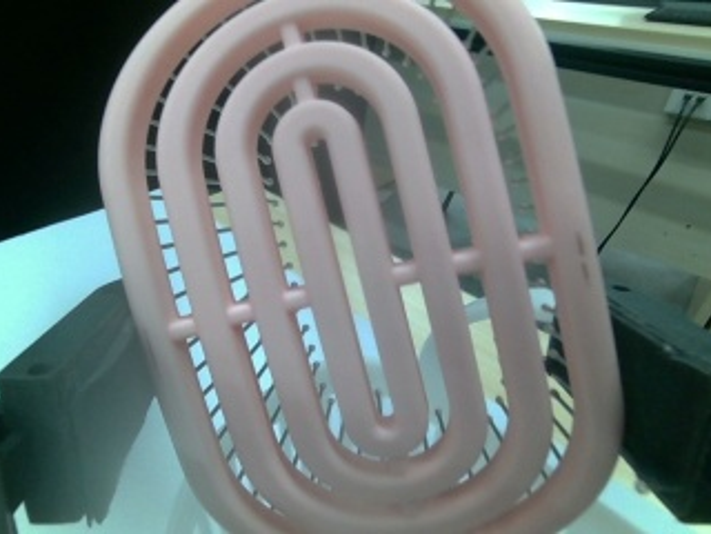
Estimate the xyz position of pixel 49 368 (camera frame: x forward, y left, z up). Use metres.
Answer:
(0.060, 0.040, -0.013)

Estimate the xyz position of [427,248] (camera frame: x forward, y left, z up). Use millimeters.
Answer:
(69, -10, 3)

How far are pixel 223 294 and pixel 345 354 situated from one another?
0.069ft

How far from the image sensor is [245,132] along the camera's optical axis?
2.73 inches

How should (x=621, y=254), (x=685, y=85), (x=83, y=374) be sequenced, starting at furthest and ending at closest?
(x=621, y=254) → (x=685, y=85) → (x=83, y=374)

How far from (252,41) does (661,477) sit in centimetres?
9.0

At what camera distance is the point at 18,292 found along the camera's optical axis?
305 mm

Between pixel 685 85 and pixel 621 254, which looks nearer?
pixel 685 85

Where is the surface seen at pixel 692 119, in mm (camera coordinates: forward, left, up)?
(1057, -695, 307)

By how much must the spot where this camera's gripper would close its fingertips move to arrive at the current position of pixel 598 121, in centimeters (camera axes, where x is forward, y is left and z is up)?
(105.6, -56.4, 34.5)

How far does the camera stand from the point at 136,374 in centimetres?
7.6

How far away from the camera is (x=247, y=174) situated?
7.0cm

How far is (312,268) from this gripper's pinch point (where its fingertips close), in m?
0.043

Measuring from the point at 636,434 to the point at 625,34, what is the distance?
1.204 meters

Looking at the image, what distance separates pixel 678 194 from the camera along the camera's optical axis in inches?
44.67

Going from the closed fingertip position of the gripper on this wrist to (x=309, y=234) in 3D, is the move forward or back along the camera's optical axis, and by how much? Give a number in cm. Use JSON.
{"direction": "back", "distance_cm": 4.2}

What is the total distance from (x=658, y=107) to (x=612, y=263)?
15.90 inches

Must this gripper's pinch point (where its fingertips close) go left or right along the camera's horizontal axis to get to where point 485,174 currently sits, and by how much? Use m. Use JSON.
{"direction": "right", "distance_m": 0.019}

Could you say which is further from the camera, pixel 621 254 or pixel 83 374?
pixel 621 254

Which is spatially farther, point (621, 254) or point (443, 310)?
point (621, 254)

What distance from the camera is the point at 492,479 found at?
0.078 meters

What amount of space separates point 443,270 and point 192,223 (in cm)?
3.8

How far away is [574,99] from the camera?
1.185m

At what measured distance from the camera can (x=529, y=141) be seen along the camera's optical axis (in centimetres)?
7.0

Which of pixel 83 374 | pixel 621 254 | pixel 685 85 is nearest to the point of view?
pixel 83 374

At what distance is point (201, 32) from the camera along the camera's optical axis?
77 mm
